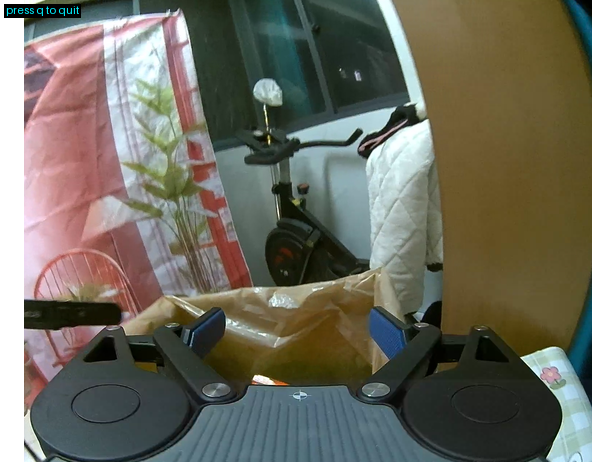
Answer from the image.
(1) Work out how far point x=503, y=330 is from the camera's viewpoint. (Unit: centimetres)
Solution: Approximately 41.5 cm.
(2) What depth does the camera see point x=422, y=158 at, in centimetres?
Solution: Approximately 58.2 cm.
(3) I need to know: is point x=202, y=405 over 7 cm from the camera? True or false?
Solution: False.
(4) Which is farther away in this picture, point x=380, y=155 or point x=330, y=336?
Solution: Point x=380, y=155.
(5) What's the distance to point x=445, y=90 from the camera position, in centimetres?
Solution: Approximately 36.2 cm.
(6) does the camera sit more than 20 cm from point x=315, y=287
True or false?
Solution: True.
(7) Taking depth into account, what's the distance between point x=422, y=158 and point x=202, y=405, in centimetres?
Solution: Approximately 64.4 cm.
